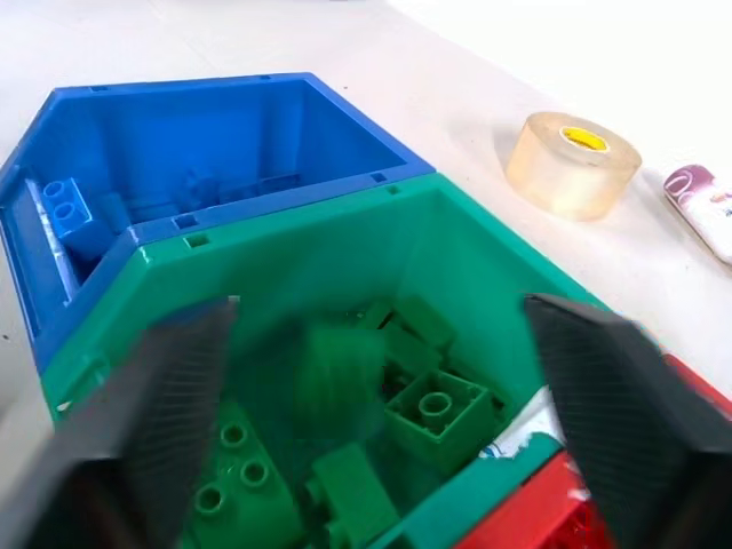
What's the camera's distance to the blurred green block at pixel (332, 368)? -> 18.3 centimeters.
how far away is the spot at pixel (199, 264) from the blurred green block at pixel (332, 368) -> 6.8 centimeters.
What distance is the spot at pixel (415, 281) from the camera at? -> 23.4 centimeters.
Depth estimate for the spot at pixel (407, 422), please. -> 17.8 centimeters.
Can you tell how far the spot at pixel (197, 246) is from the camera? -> 14.8 centimeters.
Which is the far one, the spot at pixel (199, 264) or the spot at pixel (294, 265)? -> The spot at pixel (294, 265).
